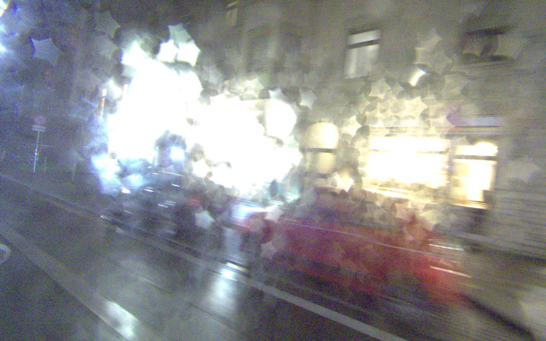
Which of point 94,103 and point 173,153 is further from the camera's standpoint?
point 94,103

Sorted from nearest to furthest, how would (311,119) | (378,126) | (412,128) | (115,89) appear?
1. (412,128)
2. (378,126)
3. (311,119)
4. (115,89)

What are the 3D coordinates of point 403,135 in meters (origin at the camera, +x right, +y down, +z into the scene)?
(4.27, -1.36, 9.29)

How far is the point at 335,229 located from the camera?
3.94m

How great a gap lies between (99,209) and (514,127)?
12.3m

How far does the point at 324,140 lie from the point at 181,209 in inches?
272

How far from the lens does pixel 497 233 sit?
301 inches

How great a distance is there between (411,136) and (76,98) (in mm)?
32222

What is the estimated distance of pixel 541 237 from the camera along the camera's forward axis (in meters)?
7.11

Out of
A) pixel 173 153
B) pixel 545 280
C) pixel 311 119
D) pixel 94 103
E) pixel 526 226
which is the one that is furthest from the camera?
pixel 94 103

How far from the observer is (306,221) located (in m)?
4.27

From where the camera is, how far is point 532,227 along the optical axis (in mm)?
7224

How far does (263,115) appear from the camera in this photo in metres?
12.7

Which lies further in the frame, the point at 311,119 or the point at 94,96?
the point at 94,96

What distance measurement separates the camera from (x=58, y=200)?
32.0 ft

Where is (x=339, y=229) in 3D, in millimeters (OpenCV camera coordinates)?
(907, 687, 3927)

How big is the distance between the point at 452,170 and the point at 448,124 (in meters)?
0.85

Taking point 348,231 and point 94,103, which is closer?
point 348,231

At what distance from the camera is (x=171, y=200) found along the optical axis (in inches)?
254

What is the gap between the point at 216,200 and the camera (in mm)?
6531

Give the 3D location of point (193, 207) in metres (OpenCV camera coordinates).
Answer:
(-1.80, 0.63, 6.25)

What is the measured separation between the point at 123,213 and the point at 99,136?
20.2 m

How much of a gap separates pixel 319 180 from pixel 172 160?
10632 millimetres
